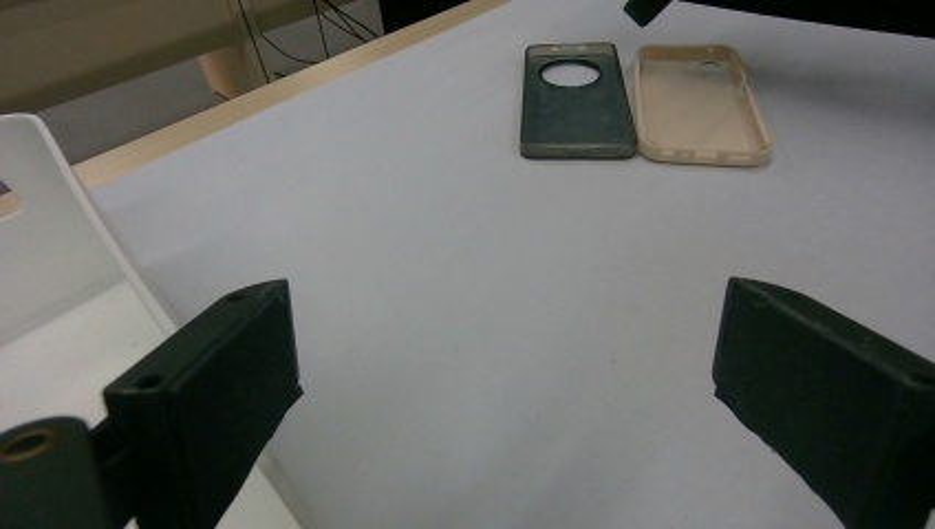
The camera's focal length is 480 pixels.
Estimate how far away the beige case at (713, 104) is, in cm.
34.3
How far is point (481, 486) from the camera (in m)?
0.18
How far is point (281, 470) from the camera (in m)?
0.18
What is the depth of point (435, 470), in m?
0.18
